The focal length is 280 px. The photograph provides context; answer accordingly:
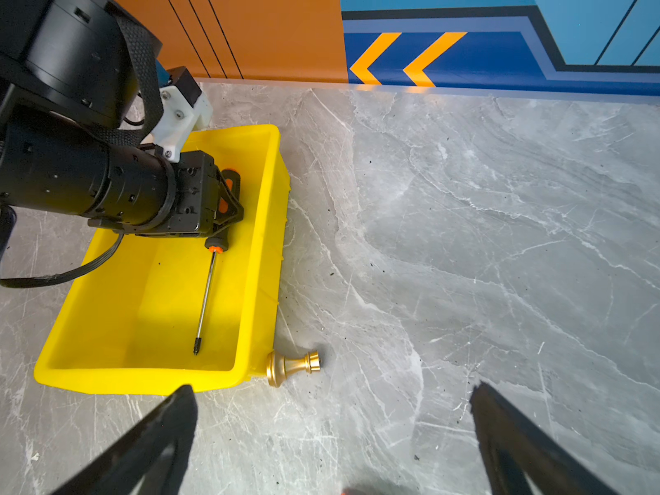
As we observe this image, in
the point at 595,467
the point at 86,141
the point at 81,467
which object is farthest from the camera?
the point at 81,467

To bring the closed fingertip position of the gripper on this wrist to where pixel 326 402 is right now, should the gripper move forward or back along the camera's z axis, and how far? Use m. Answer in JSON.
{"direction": "forward", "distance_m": 0.155}

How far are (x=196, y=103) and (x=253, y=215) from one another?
0.126 meters

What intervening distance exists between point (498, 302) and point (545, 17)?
0.318 metres

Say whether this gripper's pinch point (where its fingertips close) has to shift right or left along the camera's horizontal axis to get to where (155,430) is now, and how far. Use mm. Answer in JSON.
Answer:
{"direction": "left", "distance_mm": 47}

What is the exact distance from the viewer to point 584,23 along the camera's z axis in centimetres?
30.6

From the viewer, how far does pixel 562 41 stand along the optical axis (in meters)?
0.326

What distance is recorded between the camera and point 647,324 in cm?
23.1

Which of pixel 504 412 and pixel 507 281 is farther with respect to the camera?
pixel 507 281

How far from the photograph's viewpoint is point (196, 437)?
0.847 feet

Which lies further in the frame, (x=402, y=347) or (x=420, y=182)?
(x=420, y=182)

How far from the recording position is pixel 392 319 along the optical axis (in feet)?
0.882

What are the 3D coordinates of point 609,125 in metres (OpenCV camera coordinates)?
(0.325, -0.134, 0.315)

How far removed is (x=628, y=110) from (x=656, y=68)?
6.4 centimetres

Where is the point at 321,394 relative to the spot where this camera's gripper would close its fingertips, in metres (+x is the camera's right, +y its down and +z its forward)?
(-0.008, 0.076, 0.158)

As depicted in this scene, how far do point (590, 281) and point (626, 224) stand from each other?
0.238 ft

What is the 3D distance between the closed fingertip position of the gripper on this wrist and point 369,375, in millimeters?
172

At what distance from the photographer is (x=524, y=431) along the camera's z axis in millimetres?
71

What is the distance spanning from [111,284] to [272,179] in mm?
191

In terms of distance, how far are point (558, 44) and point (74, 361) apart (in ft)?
1.986

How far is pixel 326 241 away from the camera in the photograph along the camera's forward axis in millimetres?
317

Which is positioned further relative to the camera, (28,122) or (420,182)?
(420,182)

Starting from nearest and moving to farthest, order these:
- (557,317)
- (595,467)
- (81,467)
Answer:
(595,467), (557,317), (81,467)

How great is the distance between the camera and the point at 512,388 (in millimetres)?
230

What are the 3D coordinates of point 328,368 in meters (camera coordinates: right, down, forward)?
(-0.001, 0.105, 0.262)

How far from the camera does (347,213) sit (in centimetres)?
32.7

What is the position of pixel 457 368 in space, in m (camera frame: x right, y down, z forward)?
(0.111, 0.098, 0.243)
